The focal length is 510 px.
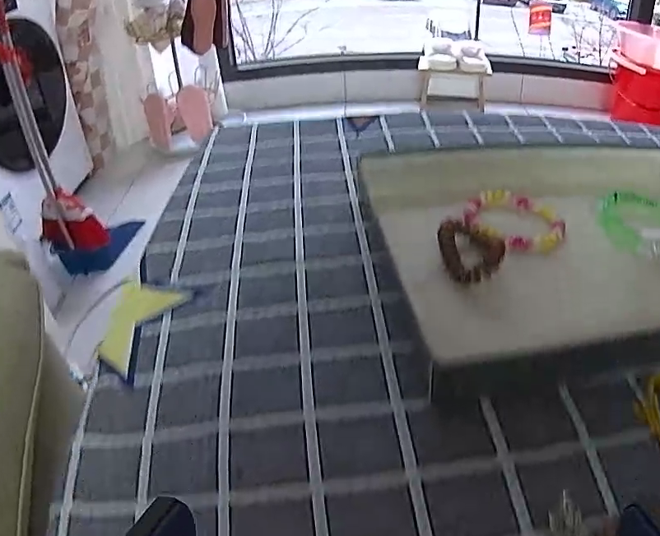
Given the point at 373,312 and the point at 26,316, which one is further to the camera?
the point at 26,316

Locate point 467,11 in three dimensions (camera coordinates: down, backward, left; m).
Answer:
(-1.100, -1.885, -0.521)

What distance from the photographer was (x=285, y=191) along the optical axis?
16.26 inches

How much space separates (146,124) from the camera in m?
1.90

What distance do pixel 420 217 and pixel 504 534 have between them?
232 mm

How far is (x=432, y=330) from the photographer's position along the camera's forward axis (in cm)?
27.2

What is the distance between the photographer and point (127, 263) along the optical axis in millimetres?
1341

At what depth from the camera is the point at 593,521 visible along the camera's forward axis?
17.8cm

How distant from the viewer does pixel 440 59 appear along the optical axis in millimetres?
1808

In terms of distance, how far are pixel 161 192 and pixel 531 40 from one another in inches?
62.98

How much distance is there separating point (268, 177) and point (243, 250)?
10.3 centimetres

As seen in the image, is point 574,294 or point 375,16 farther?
point 375,16

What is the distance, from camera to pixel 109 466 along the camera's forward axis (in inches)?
8.99

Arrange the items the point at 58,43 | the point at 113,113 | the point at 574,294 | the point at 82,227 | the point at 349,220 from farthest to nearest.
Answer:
the point at 113,113 → the point at 58,43 → the point at 82,227 → the point at 349,220 → the point at 574,294

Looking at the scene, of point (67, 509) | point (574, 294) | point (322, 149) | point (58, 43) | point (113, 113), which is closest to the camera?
point (67, 509)

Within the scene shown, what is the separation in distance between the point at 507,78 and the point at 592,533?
2105 mm

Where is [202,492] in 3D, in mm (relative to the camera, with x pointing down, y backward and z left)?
(100, -214, 62)

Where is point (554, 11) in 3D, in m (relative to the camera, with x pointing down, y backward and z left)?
(-1.145, -1.826, -0.890)

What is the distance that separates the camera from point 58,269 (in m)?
1.28

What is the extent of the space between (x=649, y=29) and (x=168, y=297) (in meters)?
2.20

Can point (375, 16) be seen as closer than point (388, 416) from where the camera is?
No

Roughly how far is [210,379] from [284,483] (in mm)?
78

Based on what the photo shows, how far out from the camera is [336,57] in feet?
6.59
